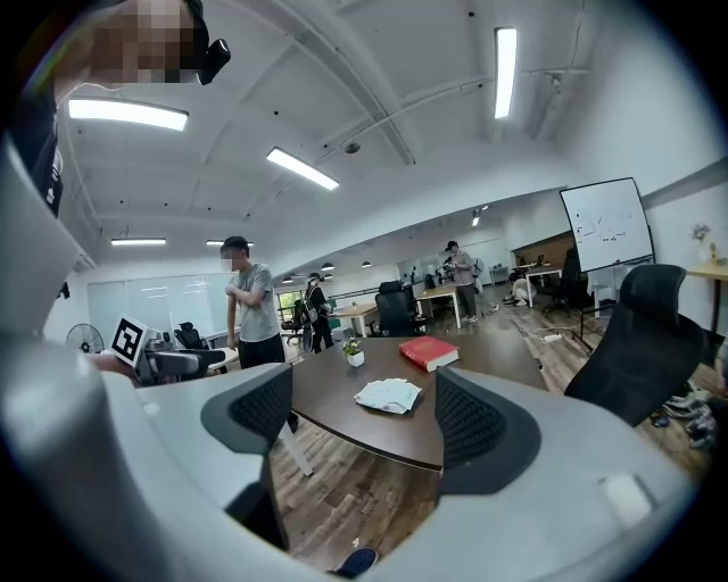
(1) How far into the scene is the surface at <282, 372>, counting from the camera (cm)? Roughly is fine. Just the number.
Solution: 8
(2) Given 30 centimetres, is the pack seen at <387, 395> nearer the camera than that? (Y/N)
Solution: N
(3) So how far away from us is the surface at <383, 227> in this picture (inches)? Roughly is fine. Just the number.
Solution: 140
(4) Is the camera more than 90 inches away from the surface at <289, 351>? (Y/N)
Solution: Y
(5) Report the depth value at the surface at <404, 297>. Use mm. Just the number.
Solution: 2492
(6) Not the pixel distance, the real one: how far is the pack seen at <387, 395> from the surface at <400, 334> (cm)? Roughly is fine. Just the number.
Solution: 182
